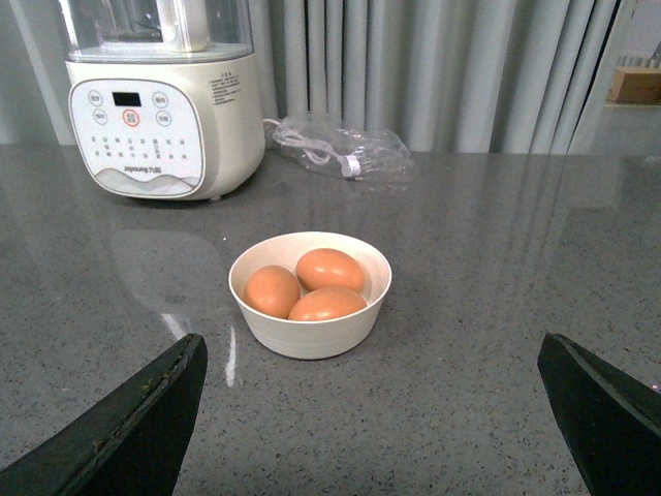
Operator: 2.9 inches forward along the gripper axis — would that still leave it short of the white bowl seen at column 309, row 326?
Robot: Yes.
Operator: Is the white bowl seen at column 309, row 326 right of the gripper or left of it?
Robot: left
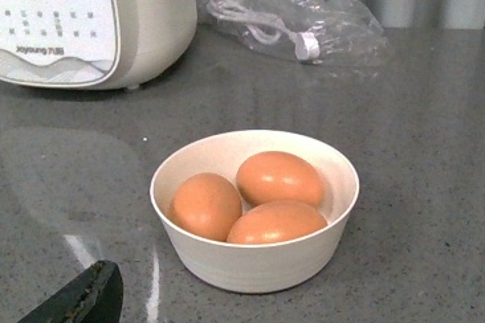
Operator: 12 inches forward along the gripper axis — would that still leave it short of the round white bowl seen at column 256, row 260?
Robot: No.
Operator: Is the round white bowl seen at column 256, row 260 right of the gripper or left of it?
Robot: left
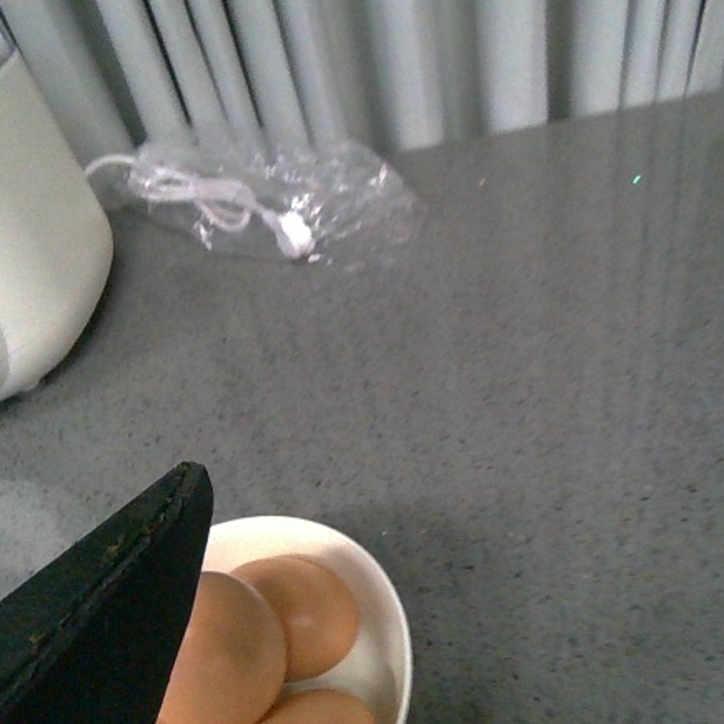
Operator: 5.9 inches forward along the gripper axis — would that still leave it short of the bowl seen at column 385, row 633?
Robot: No.
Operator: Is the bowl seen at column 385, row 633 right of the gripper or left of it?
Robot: left
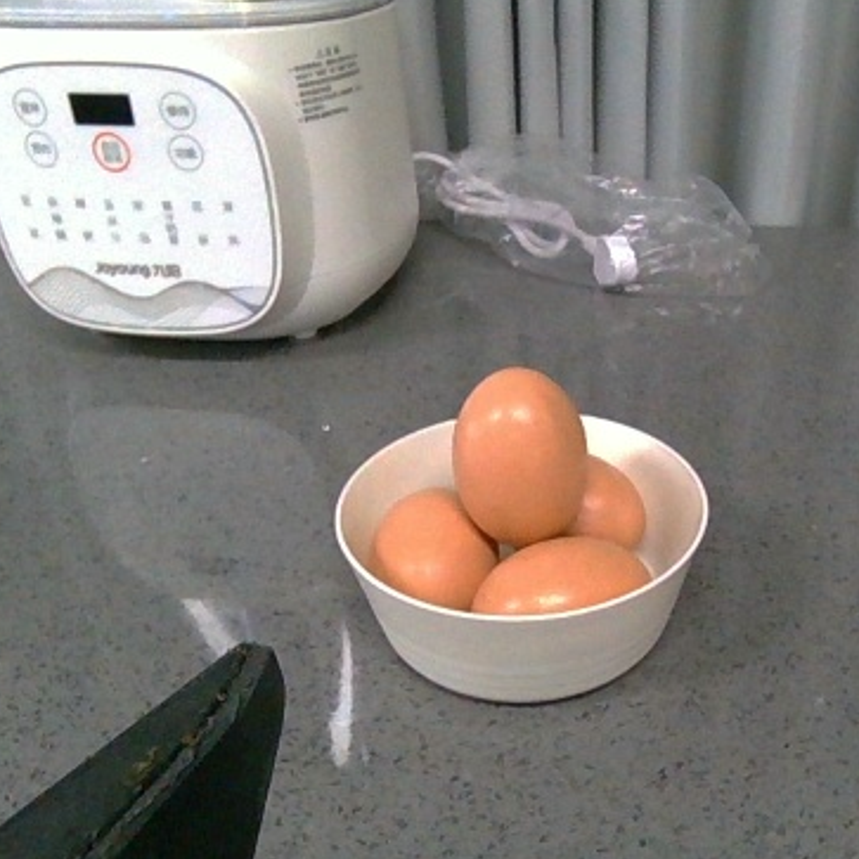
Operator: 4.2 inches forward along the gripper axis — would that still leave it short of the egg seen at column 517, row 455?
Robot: Yes.
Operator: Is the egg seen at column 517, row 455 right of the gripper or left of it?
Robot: left
